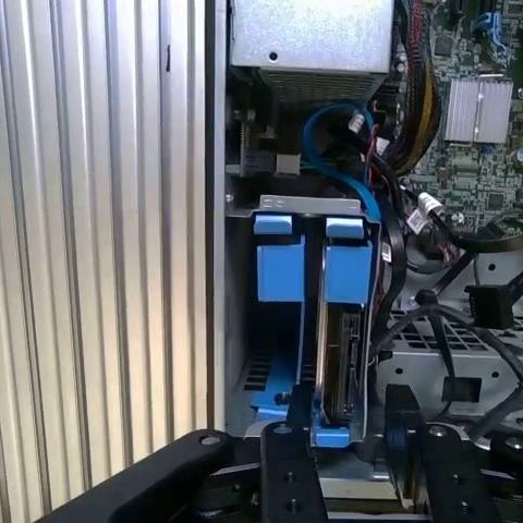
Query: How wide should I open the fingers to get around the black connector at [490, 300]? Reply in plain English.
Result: The black connector at [490, 300] is approximately 0.5 inches in width.
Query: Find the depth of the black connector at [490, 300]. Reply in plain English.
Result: The distance between the lens and the black connector at [490, 300] is 5.4 inches.
